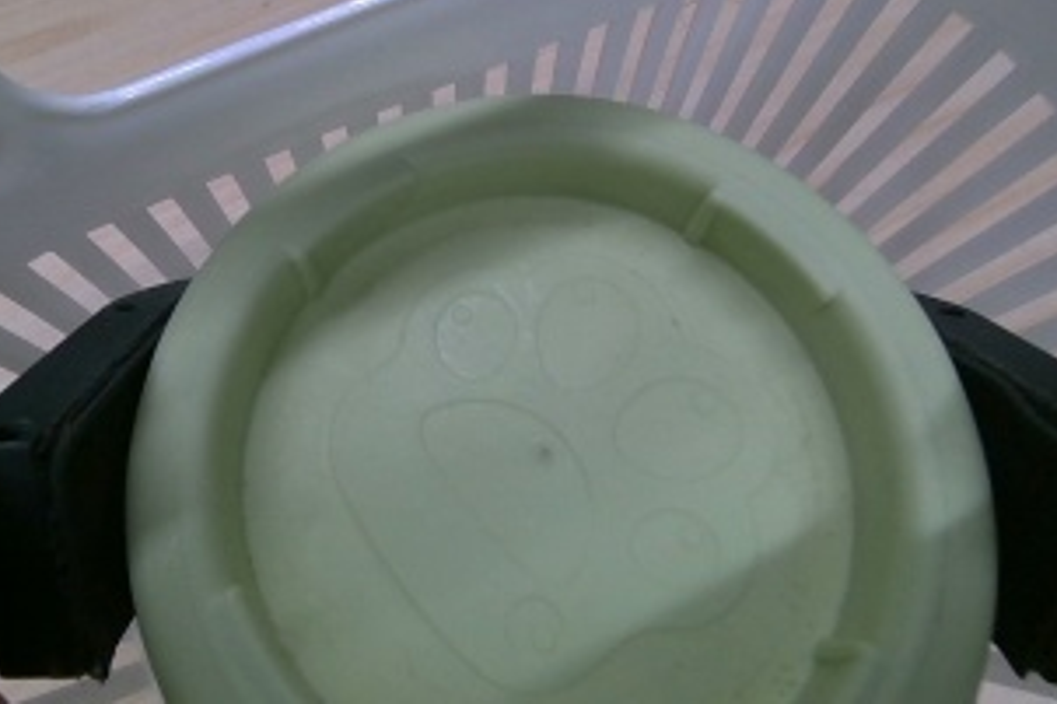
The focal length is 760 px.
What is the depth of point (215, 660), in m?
0.061
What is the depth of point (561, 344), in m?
0.075
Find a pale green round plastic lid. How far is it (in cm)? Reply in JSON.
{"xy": [558, 425], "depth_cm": 7.2}
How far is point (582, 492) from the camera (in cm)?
7.0
